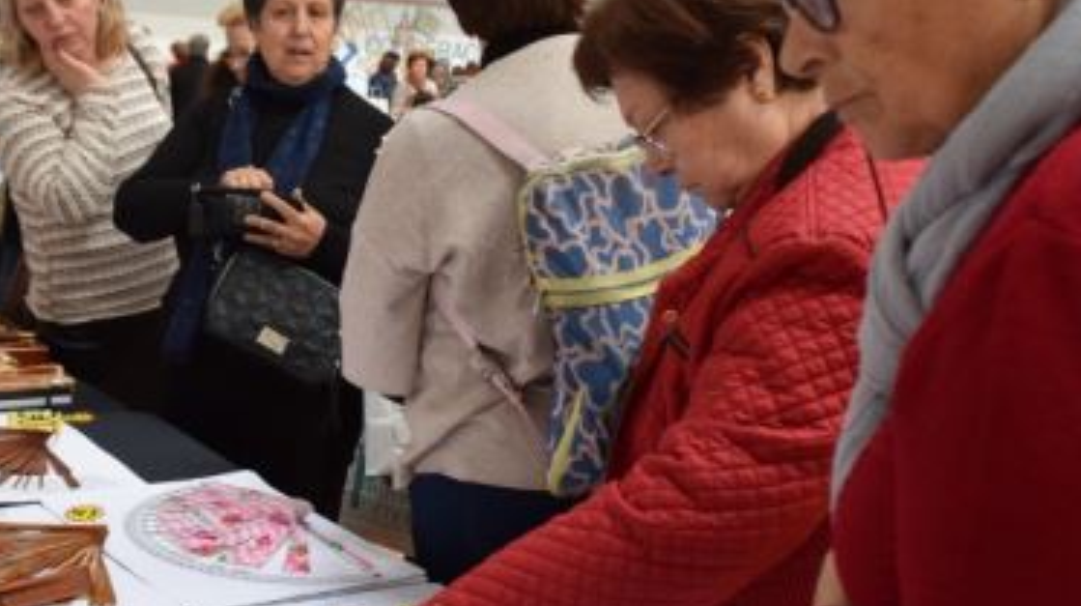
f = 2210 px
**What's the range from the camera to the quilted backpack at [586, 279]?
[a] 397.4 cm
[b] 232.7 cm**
[b] 232.7 cm

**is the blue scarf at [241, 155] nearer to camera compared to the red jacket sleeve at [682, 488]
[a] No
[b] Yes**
[a] No

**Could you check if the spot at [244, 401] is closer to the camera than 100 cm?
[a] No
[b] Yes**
[a] No

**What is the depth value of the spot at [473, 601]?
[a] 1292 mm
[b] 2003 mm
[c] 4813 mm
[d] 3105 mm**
[b] 2003 mm

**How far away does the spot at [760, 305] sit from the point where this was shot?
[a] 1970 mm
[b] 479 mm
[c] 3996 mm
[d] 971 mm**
[a] 1970 mm

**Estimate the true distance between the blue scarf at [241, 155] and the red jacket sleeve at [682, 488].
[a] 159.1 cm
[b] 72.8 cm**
[a] 159.1 cm

